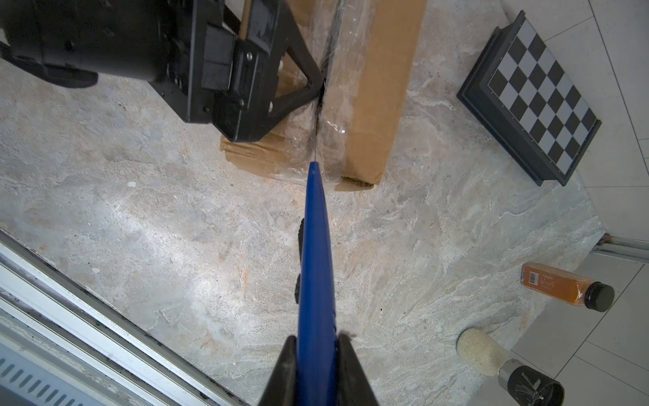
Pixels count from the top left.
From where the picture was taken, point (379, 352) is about 40.1 centimeters away.
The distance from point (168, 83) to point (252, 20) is 5.6 centimeters.
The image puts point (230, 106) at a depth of 12.7 centimeters.
